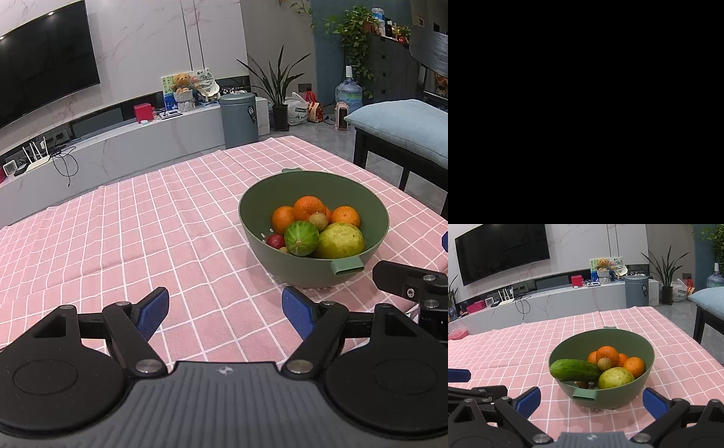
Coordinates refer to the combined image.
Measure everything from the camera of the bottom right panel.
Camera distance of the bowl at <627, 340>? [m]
0.368
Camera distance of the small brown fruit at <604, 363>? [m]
0.308
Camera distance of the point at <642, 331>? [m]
0.526
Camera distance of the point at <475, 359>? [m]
0.527
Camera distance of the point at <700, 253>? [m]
1.845
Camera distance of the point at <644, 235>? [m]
1.775
